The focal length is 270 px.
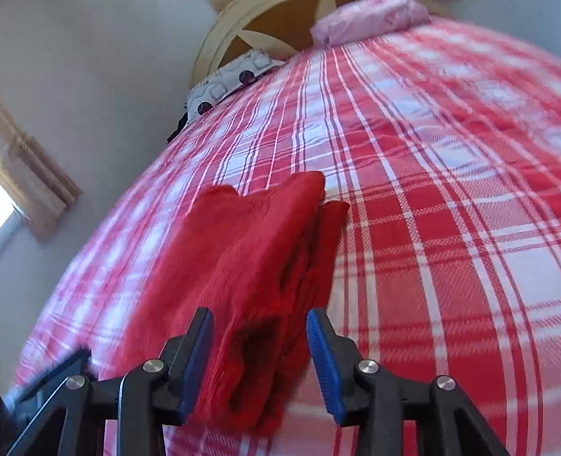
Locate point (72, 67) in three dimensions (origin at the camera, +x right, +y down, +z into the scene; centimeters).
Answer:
(-158.4, -131.3, 137.0)

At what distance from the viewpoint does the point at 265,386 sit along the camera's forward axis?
0.148 m

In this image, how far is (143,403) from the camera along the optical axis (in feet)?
0.174

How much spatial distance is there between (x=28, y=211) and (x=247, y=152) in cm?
145.7

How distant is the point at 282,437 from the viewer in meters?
0.131

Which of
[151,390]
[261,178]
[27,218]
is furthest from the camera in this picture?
[27,218]

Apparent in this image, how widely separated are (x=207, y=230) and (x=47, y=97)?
2022mm

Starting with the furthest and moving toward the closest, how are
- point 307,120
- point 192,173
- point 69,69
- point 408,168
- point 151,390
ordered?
point 69,69, point 192,173, point 307,120, point 408,168, point 151,390

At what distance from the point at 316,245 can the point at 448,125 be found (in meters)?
0.247

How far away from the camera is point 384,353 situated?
144 mm

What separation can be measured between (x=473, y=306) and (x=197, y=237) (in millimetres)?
256

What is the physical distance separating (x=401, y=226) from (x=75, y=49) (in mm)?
2603

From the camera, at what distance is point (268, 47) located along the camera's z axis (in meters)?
1.472

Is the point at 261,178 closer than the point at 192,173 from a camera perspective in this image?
Yes

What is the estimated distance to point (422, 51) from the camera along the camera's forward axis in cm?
55.1

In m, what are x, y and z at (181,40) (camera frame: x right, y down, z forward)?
(-0.664, -1.358, 1.499)

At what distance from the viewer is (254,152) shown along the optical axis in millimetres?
513

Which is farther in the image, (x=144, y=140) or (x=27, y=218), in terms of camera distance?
(x=144, y=140)

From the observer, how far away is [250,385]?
14.8cm

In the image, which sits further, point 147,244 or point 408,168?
point 147,244

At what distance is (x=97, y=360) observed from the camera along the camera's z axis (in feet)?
0.944

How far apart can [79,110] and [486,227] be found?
7.339 ft

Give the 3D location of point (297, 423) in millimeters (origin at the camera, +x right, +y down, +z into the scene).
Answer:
(13, 120, 136)
